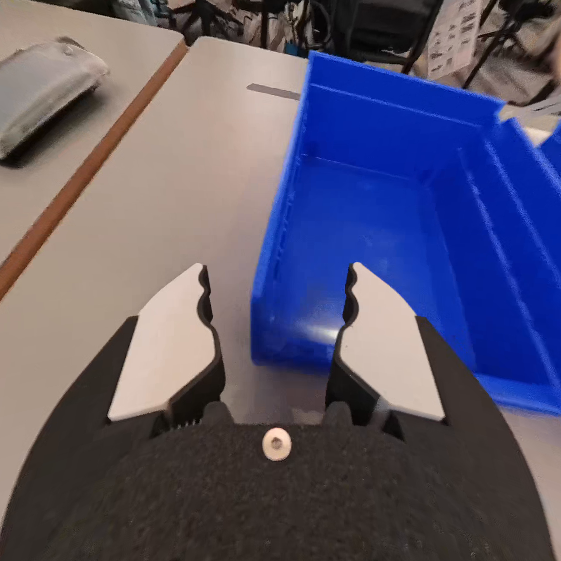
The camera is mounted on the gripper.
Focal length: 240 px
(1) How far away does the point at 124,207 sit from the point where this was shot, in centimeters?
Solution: It's roughly 24.0 cm from the lens.
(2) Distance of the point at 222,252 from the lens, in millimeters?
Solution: It's roughly 230 mm from the lens.
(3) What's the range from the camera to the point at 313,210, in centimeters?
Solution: It's roughly 27.1 cm from the lens.
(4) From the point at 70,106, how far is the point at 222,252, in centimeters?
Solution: I get 31.9 cm.
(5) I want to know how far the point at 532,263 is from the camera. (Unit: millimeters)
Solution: Around 183 mm.
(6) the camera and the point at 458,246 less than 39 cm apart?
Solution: Yes
